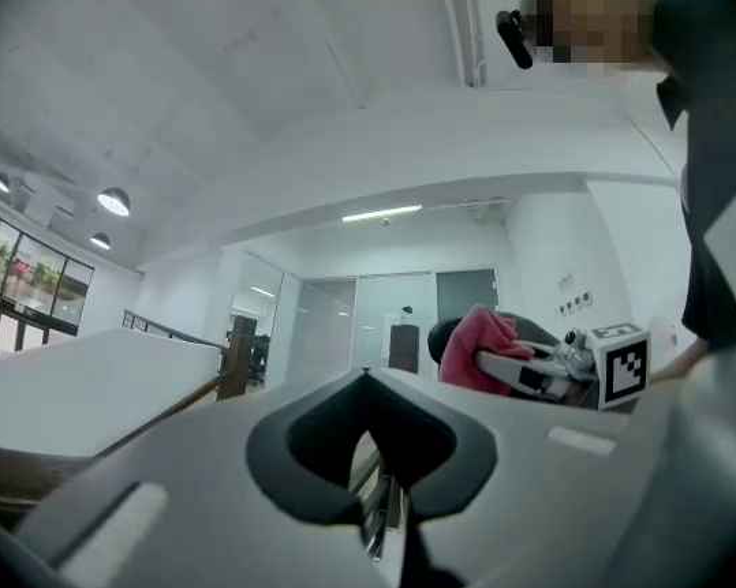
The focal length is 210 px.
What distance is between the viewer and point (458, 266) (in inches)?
110.91

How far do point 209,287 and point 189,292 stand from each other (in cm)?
53.2

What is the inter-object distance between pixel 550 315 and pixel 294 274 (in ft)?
11.73

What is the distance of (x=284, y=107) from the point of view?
1.63 meters

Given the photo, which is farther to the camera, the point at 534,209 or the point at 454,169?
the point at 534,209

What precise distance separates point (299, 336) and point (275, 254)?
55.17 inches

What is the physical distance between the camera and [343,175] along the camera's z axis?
133.1 cm

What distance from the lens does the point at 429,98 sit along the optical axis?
1298 millimetres

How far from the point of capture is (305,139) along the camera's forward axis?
1.69m

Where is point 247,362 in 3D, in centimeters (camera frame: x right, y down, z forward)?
(-92.1, 54.6, 145.4)

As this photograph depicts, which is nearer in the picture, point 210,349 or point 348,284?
point 210,349

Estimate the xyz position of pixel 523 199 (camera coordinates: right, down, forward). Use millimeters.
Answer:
(1888, -1090, 1996)

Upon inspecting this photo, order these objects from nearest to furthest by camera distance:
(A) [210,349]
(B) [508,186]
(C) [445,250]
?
(B) [508,186] → (A) [210,349] → (C) [445,250]

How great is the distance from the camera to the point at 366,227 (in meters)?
3.48

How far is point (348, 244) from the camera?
3.52m

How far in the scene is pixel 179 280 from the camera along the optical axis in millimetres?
2466

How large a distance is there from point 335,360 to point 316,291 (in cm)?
122.8

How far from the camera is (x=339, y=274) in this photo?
11.265 ft

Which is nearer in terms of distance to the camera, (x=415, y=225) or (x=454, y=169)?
(x=454, y=169)

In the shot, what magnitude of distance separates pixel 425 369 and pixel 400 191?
2242mm

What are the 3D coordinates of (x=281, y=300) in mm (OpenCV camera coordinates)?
(-1391, 127, 3224)

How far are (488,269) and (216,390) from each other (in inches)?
130.47

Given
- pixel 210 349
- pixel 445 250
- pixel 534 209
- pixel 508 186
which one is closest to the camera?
pixel 508 186
